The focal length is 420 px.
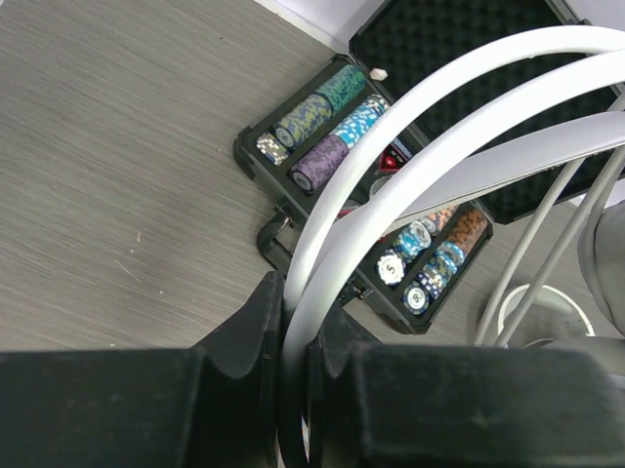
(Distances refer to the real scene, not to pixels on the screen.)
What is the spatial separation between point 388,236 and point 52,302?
15.23 inches

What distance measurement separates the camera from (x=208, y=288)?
19.16 inches

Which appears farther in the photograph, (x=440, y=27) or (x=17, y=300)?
(x=440, y=27)

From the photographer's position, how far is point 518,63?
1.589 feet

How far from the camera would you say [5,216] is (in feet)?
1.373

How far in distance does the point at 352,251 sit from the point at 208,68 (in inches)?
20.44

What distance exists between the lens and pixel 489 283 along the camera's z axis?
2.152 ft

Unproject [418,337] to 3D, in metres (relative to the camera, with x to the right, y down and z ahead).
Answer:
(0.147, 0.144, 0.588)

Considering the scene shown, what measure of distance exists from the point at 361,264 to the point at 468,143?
0.434 m

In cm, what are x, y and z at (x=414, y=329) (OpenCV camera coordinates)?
(12.7, 11.9, 52.9)

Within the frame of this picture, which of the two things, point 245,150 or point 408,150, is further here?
point 408,150

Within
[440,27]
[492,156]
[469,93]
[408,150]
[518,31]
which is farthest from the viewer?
[408,150]

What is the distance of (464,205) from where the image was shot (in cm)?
59.4

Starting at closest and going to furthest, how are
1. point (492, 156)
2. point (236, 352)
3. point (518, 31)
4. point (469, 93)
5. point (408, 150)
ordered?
1. point (236, 352)
2. point (492, 156)
3. point (518, 31)
4. point (469, 93)
5. point (408, 150)

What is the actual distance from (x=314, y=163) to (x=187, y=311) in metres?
0.225

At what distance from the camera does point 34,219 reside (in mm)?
429

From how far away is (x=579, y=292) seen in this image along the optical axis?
28.89 inches

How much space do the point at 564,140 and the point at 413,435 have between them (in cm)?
11.1

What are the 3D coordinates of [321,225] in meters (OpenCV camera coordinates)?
(0.002, -0.002, 0.107)

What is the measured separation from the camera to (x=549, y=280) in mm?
709

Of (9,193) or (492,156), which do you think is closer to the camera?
(492,156)

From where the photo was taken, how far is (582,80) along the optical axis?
0.269 feet

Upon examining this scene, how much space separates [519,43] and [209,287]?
438 millimetres
